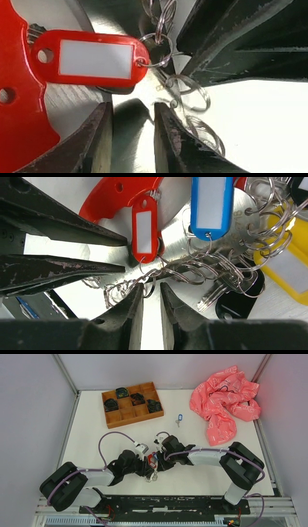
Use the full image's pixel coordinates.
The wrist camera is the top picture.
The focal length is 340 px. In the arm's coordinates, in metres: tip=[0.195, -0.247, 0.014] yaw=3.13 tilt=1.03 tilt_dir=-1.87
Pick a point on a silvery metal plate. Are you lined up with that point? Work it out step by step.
Silvery metal plate: at (114, 23)
Where the gripper would land if it went straight down: (126, 108)
Gap right in the image ≈ -0.007 m
Gap up in the image ≈ 0.037 m
Image right, in the arm's axes = (cos(yaw), sin(yaw)) = (cos(3.13), sin(3.13)) = (-1.000, 0.012)
Image up, in the arm's axes = (-sin(yaw), cos(yaw)) = (-0.012, -1.000)
Move = gap right × image right + gap up × image up = -0.007 × (-1.000, 0.012) + 0.037 × (-0.012, -1.000) = (0.007, -0.037) m
New position = tip + move = (0.195, -0.247) + (0.007, -0.037) = (0.202, -0.284) m
Length of the move = √(0.007² + (-0.037)²) = 0.038 m
Lined up (within 0.02 m)? 0.038 ≥ 0.02, so no
